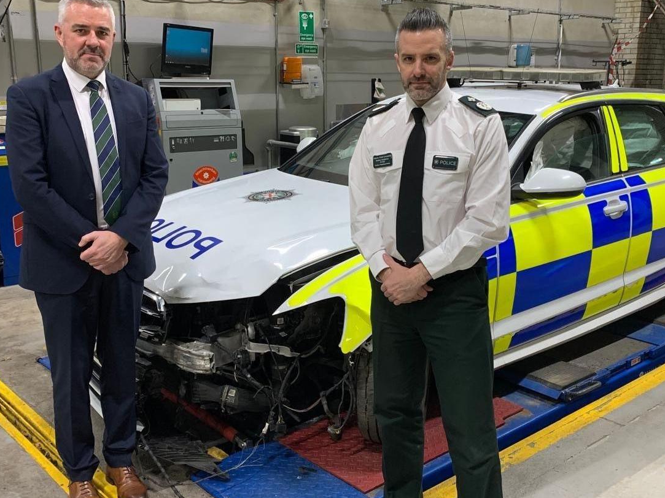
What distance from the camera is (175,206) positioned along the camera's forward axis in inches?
144

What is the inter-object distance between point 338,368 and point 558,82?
2.61 meters

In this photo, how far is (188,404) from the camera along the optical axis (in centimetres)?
342

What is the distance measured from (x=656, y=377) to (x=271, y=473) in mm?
2278

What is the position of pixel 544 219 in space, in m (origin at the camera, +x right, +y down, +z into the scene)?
(0.98, -0.13, 3.33)

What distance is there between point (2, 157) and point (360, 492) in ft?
14.4

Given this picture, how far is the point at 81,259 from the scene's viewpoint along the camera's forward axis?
255 cm

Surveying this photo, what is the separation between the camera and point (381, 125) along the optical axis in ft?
7.63

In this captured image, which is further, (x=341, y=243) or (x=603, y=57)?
(x=603, y=57)

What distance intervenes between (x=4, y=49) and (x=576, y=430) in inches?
233

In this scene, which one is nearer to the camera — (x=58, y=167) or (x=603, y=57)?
(x=58, y=167)

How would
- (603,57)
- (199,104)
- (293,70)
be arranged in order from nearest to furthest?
1. (199,104)
2. (293,70)
3. (603,57)

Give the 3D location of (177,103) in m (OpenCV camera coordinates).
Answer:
(-1.47, -1.39, 7.03)

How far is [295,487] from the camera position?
2820mm

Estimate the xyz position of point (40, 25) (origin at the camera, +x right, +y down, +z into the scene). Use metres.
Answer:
(-2.71, -2.07, 6.89)

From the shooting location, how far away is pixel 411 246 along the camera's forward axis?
224 cm

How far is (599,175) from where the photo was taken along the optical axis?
3.75 metres

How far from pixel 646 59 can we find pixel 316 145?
10367 mm

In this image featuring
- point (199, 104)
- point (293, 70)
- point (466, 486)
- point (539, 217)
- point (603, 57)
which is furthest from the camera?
point (603, 57)

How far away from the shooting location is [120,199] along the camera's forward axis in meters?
2.65

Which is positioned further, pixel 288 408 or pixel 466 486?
pixel 288 408

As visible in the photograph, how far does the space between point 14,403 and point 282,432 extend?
1.45 meters

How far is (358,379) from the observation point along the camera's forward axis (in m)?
3.03
